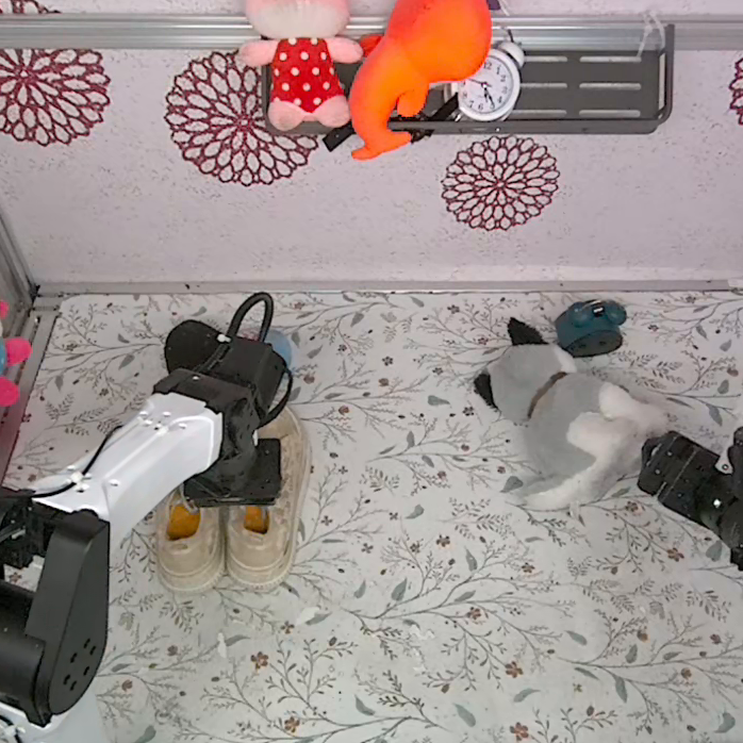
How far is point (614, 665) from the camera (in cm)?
87.6
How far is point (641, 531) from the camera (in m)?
0.97
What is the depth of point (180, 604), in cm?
91.6
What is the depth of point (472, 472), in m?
1.03
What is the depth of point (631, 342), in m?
1.17
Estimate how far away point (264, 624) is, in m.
0.90
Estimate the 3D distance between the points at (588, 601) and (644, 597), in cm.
6.6
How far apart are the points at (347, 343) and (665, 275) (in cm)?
53.3
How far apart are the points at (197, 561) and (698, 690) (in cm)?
56.8
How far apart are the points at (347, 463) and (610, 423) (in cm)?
33.6
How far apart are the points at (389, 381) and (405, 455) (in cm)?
12.3
